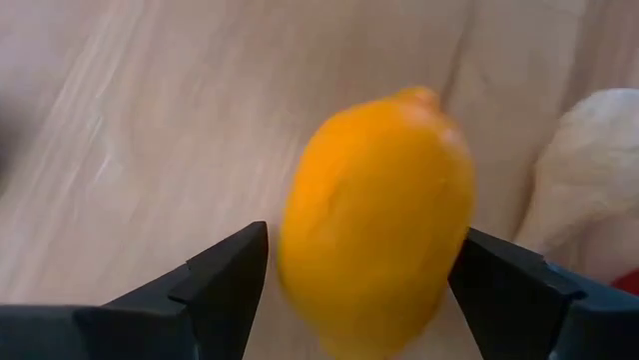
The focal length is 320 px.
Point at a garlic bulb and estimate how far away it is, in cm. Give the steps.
Pixel: (586, 168)
Opposite edges: (577, 105), (577, 236)
Span in the image = 236 - 105 = 131 px
Actual span: about 4.5 cm
Depth = focal length * actual span / span in the image = 320 * 4.5 / 131 = 11.0 cm
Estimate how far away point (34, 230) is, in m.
0.12
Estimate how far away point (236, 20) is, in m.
0.13
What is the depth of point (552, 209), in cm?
11.1
